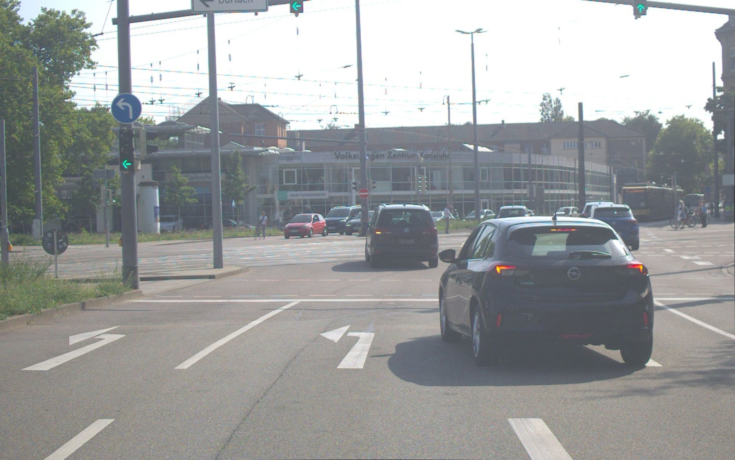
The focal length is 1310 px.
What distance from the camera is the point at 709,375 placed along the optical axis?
12.0 metres

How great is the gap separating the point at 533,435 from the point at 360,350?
5.48 m

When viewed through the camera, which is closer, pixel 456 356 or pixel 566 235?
pixel 566 235

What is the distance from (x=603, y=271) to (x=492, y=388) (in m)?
1.43

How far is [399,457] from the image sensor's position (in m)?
8.16

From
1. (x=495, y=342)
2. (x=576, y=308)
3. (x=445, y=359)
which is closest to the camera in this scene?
(x=576, y=308)

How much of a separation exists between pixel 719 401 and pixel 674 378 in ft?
4.64

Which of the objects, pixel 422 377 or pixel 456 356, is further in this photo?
pixel 456 356

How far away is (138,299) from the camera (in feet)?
73.9

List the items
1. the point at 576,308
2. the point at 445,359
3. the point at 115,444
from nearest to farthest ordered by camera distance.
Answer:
1. the point at 115,444
2. the point at 576,308
3. the point at 445,359

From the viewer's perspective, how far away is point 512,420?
9585 mm

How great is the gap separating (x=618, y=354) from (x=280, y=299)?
11.3m

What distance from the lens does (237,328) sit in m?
17.0

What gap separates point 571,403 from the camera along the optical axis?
1045 centimetres

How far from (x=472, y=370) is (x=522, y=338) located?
1105 mm

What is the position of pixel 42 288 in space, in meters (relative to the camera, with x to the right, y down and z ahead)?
(-4.55, 0.88, 18.49)

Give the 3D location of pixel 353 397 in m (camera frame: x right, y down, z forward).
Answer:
(-0.09, 1.39, 10.69)

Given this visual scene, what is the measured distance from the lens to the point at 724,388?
445 inches

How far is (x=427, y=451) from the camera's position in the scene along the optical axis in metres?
8.20

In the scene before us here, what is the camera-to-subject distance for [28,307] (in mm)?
17859

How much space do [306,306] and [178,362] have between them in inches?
312

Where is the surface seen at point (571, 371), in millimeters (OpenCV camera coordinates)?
(1974, 1389, 12551)

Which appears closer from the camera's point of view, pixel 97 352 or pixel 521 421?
pixel 521 421
